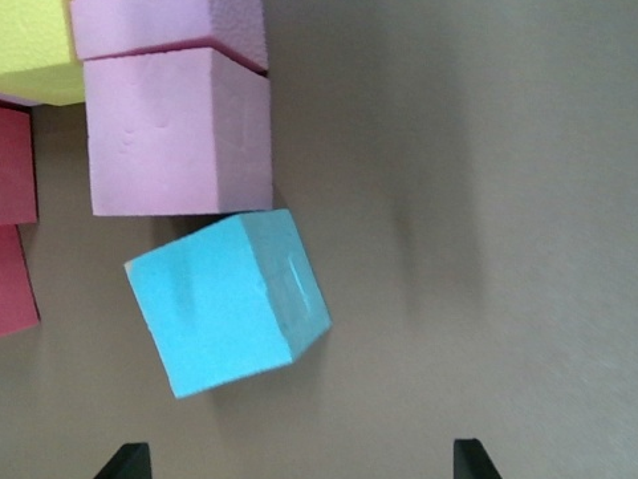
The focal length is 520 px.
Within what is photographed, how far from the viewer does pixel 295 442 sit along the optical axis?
0.265m

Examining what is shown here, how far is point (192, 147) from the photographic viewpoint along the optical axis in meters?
0.203

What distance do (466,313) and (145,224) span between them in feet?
0.562

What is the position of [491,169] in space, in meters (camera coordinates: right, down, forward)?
(0.076, -0.031, 0.225)

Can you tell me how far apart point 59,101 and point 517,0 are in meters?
0.230

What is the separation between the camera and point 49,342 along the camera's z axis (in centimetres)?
30.2

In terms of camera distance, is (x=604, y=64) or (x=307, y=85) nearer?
(x=604, y=64)

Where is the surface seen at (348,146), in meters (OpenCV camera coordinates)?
(0.014, -0.043, 0.243)

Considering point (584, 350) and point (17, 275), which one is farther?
point (17, 275)

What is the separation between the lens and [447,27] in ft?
0.742

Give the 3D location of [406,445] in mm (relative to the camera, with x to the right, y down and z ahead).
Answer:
(43, 102, 248)

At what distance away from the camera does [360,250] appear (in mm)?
245

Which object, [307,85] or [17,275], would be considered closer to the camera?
[307,85]

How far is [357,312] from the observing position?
248 millimetres

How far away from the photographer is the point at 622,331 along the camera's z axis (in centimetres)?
21.6

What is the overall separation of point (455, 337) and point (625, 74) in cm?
13.3

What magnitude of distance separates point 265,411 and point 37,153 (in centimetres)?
18.9

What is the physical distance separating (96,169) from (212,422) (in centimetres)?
14.7

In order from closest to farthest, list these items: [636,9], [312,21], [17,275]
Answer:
[636,9]
[312,21]
[17,275]

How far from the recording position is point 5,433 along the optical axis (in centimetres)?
31.9

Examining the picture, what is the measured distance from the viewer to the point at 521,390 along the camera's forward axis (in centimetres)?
23.0

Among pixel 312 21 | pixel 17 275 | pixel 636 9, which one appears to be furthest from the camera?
pixel 17 275

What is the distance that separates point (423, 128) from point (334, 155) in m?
0.043
